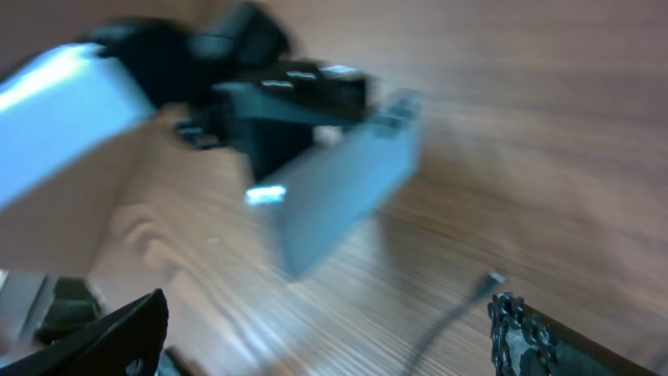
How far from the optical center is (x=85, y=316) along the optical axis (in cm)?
233.4

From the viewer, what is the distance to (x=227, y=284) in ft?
1.80

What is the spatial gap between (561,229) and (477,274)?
0.09 metres

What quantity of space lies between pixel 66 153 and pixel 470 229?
36.6cm

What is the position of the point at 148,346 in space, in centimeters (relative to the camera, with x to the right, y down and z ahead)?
(-4.6, 4.0, 8.5)

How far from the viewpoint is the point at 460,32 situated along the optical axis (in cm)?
43.2

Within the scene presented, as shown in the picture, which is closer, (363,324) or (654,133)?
(654,133)

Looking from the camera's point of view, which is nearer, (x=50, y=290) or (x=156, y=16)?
(x=156, y=16)

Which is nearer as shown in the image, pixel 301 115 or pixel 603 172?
pixel 301 115

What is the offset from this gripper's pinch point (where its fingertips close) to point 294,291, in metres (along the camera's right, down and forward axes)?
(-0.049, 0.111, 0.375)

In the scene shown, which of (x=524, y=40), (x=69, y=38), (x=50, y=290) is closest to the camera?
(x=524, y=40)

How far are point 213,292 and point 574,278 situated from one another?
0.50 meters

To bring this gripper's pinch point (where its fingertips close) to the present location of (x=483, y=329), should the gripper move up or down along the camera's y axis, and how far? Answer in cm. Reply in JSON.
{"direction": "down", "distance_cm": 10.6}

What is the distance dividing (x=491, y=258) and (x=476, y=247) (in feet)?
0.06

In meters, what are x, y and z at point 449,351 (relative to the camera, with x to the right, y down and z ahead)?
(0.122, 0.168, 0.344)

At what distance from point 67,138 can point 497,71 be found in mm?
422

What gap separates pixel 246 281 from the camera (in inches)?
20.71

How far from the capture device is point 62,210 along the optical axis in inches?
29.84

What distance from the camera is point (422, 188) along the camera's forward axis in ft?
1.33

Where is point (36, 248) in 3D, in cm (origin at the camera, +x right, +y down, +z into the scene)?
(-65.1, 13.5, 74.0)

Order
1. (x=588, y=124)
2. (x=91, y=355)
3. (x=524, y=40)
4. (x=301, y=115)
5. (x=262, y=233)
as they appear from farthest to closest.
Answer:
(x=262, y=233) > (x=524, y=40) > (x=588, y=124) > (x=301, y=115) > (x=91, y=355)

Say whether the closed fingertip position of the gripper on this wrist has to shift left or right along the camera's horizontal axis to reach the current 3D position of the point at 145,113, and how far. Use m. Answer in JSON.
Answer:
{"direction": "left", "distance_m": 0.140}

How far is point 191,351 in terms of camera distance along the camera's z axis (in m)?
0.56

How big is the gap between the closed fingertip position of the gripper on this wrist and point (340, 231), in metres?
0.13

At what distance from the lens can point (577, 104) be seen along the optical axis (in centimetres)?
33.8

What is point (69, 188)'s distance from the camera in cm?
75.6

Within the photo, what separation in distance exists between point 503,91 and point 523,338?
367mm
